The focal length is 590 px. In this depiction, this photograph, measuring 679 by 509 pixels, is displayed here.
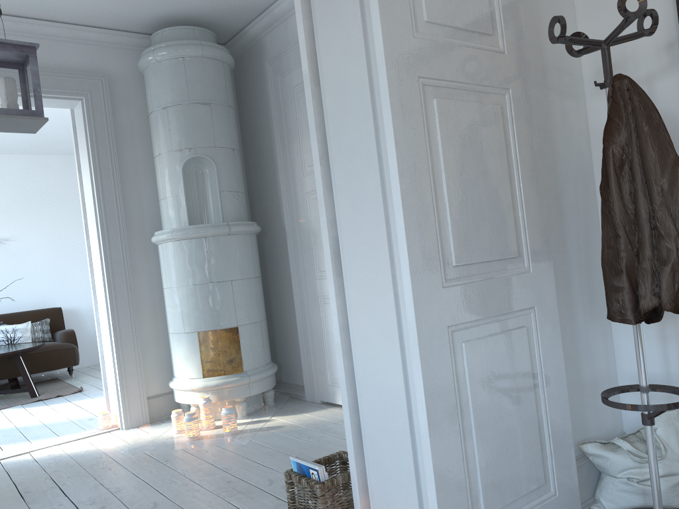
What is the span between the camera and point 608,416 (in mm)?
2299

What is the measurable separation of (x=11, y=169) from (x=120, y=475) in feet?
18.6

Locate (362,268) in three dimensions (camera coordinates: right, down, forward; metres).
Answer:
(0.07, 0.01, 1.78)

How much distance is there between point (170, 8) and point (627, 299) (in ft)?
11.5

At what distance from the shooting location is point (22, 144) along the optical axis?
6975 mm

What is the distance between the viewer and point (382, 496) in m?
1.82

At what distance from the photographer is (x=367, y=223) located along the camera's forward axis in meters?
1.75

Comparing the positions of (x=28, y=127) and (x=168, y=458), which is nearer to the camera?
(x=28, y=127)

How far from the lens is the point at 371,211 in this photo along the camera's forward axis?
5.65 feet

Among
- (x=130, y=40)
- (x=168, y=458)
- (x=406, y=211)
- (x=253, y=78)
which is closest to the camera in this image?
(x=406, y=211)

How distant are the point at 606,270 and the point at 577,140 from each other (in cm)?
71

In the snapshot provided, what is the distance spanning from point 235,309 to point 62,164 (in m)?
5.00

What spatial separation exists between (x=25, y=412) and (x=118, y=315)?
6.04ft

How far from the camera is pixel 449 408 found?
1.66 meters

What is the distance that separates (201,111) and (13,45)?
1.71 meters

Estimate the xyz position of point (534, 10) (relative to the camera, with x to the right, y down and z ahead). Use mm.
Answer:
(721, -945, 2179)

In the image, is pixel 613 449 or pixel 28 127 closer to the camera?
pixel 613 449

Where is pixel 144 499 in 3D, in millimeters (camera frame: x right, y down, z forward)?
(-904, 1088, 2731)

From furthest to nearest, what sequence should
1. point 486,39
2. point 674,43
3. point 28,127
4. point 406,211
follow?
point 28,127 > point 674,43 > point 486,39 > point 406,211

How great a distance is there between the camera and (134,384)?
4145 mm

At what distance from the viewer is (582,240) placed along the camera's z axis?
2271 mm

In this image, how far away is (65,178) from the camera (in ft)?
25.4

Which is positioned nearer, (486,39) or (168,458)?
(486,39)
